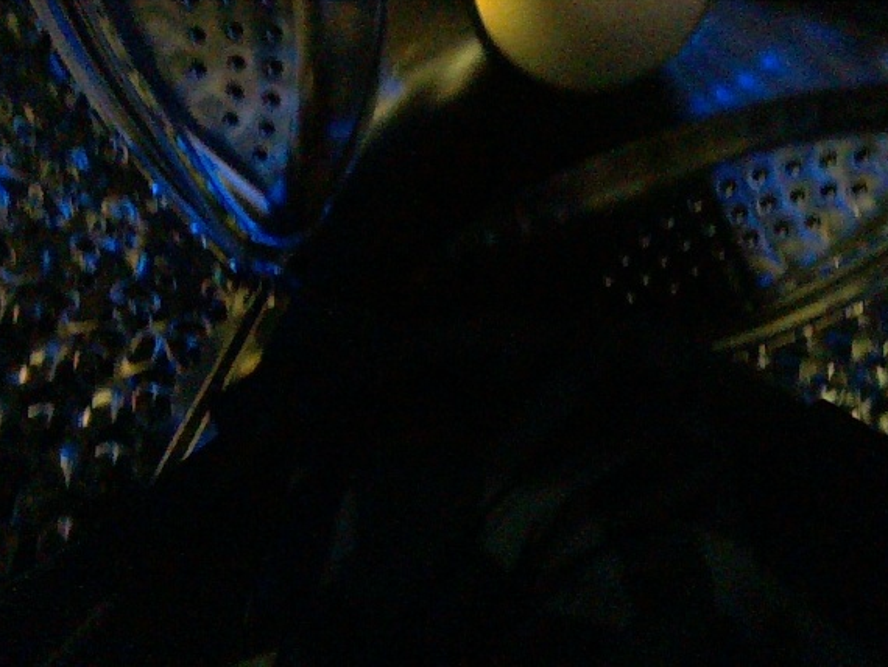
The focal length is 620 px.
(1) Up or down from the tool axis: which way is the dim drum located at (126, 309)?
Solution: In the gripper frame, pointing straight at the dim drum located at (126, 309) requires the gripper to move down.
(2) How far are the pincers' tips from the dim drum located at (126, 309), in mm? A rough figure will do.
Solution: Around 242 millimetres to the dim drum located at (126, 309).
